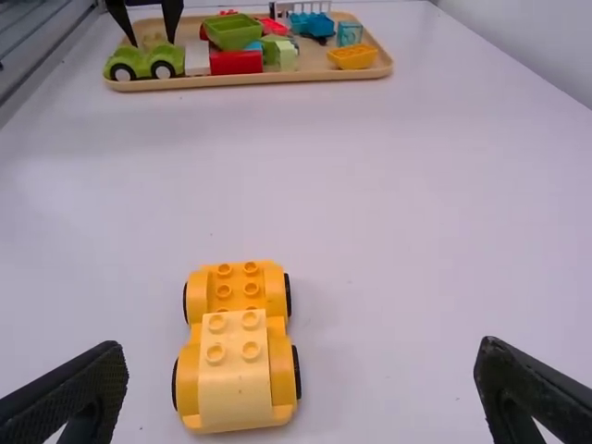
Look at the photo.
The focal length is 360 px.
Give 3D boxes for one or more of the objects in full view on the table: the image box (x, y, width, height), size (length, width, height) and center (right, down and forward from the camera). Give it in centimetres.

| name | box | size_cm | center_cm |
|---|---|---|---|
| yellow toy car | [172, 261, 130, 172] | [9.0, 5.8, 4.2] | [-3.0, 6.0, 19.4] |

